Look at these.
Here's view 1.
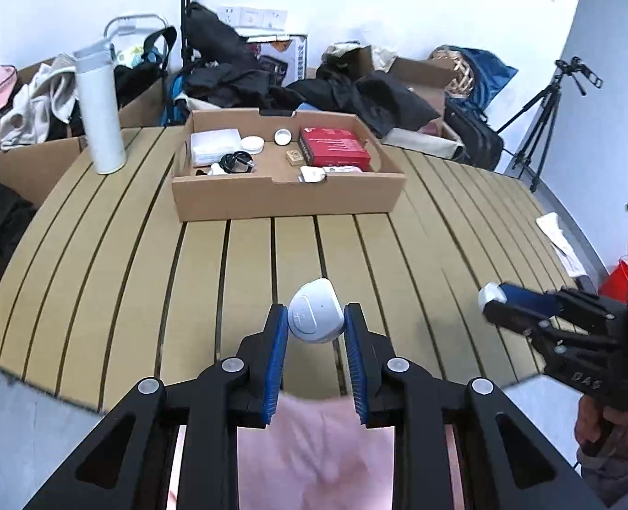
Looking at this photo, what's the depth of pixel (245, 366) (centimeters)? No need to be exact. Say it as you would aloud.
eight centimetres
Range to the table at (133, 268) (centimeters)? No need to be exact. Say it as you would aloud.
twenty-eight centimetres
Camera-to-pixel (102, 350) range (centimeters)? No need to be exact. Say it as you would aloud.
twenty-one centimetres
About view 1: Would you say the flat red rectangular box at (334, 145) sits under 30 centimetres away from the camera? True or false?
false
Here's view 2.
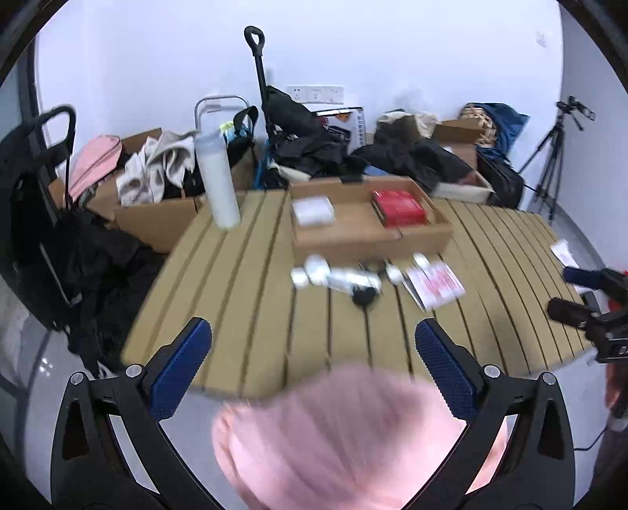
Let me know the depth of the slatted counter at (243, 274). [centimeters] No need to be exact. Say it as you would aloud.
forty-four centimetres
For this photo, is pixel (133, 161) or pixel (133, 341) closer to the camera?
pixel (133, 341)
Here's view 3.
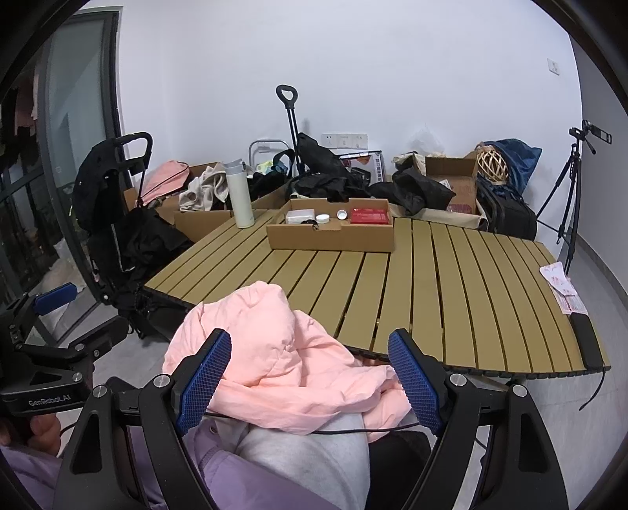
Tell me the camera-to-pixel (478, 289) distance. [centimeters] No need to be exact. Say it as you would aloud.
forty-two centimetres
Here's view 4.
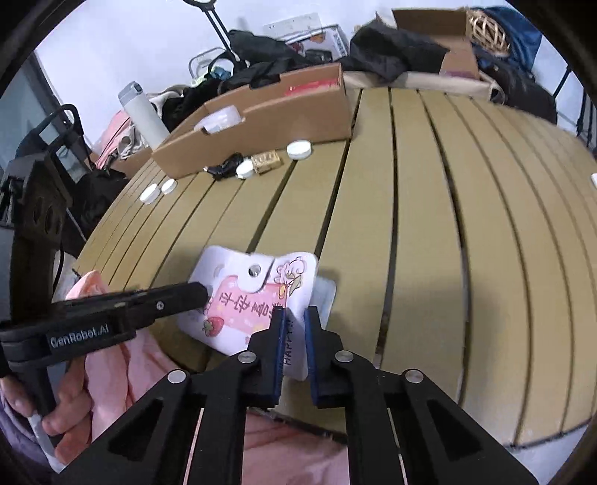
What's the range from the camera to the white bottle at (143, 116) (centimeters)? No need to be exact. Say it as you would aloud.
thirty-eight centimetres
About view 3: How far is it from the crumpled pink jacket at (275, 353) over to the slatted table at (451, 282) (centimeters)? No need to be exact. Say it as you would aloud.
forty centimetres
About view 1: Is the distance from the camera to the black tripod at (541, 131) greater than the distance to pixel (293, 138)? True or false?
true
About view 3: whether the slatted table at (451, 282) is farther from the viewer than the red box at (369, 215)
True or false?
false
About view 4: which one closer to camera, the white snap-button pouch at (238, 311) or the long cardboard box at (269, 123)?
the white snap-button pouch
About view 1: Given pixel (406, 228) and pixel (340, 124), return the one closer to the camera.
pixel (406, 228)
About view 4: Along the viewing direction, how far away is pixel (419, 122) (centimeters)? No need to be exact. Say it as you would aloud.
twenty-five centimetres
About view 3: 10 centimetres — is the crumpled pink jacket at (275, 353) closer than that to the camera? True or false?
false
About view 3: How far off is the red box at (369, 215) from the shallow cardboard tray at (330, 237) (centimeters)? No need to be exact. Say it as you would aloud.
seventeen centimetres
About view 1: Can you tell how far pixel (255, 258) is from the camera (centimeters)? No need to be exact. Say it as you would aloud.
thirty-three centimetres
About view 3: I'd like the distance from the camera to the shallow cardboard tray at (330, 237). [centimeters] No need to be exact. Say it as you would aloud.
fifty-seven centimetres
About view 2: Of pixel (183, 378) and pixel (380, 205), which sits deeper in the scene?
pixel (380, 205)
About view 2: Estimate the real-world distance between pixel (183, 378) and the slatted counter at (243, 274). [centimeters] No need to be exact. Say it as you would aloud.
thirty-seven centimetres
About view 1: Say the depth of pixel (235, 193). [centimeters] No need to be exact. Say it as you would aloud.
thirty-two centimetres
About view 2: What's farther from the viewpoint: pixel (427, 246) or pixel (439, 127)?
pixel (439, 127)
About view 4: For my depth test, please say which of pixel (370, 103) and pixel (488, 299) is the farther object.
pixel (370, 103)
